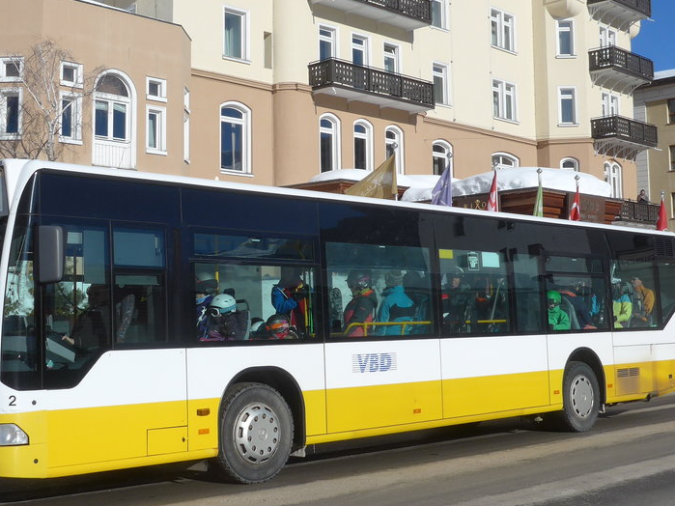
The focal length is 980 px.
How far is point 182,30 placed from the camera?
2862cm

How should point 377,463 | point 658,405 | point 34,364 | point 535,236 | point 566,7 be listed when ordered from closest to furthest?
point 34,364 < point 377,463 < point 535,236 < point 658,405 < point 566,7

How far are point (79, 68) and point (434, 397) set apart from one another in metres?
17.7

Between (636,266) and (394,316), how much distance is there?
18.9ft

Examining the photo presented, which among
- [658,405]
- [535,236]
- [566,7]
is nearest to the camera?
[535,236]

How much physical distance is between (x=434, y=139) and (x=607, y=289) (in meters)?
23.7

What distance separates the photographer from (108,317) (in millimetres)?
8502

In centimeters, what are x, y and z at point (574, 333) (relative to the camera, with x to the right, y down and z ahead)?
(336, 115, 1416)

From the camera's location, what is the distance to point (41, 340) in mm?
7957

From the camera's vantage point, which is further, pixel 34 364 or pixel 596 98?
pixel 596 98

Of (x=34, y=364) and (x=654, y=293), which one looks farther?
(x=654, y=293)

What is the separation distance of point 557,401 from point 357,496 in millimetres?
5544

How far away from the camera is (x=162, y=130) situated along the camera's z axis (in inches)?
1102

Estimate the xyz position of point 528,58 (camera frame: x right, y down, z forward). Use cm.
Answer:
(849, -867, 4378)

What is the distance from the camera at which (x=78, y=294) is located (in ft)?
27.2

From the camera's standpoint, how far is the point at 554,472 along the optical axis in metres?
10.3

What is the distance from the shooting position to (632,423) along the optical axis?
602 inches

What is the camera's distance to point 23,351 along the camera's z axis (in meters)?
7.90

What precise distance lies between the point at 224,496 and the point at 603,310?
775 centimetres

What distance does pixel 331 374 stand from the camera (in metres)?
10.5

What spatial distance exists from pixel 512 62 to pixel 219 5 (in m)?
16.4

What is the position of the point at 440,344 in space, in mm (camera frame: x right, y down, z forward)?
(1243, 1101, 11920)

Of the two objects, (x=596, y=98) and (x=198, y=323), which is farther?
(x=596, y=98)
